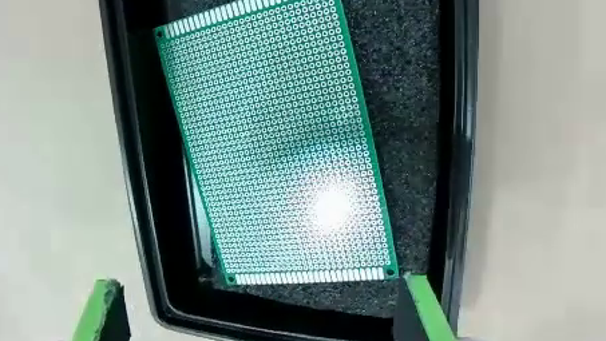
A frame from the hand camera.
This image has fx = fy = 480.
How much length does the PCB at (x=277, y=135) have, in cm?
12.1 centimetres
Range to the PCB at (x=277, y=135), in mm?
189 millimetres
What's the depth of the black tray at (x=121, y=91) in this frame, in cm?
18.7 centimetres
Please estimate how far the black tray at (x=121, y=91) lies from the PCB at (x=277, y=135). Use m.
0.065 metres
